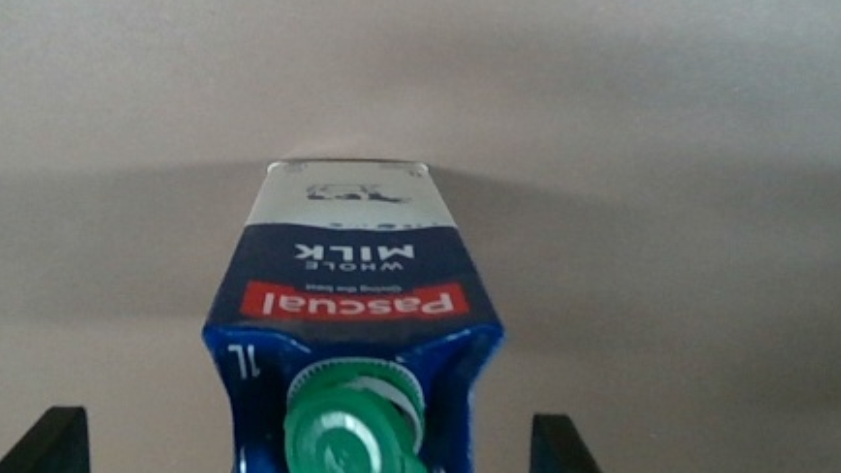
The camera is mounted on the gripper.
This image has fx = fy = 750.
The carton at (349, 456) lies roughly 0.014m from the fingertips.
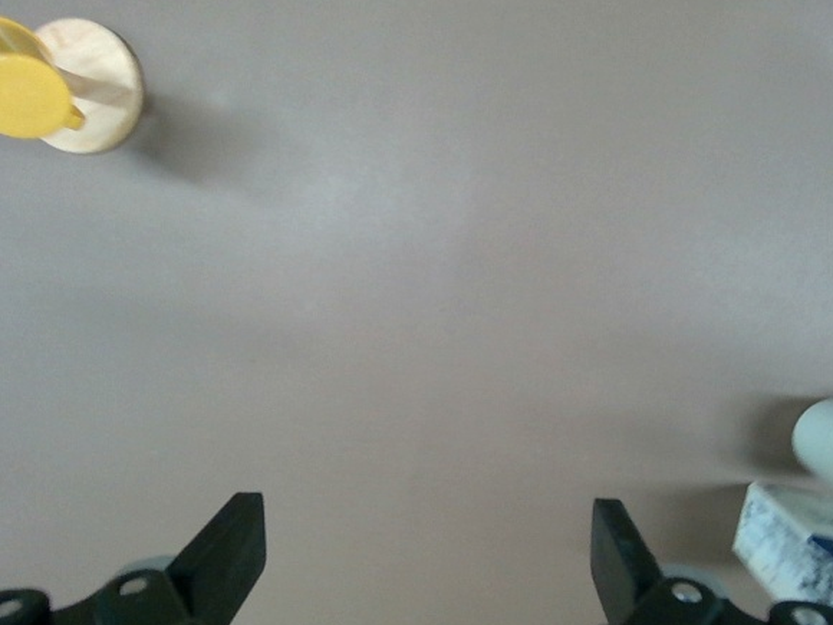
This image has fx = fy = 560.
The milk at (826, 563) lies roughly 0.406m from the fingertips.
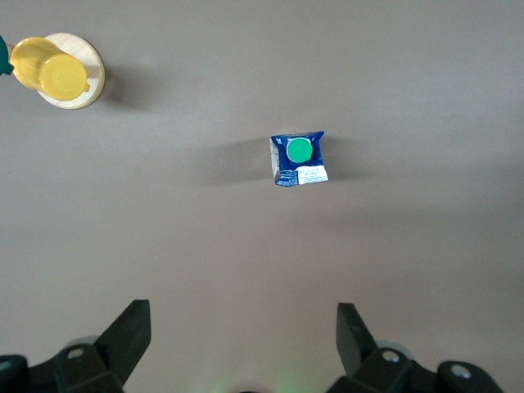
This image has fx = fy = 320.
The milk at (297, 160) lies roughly 0.273m from the fingertips.
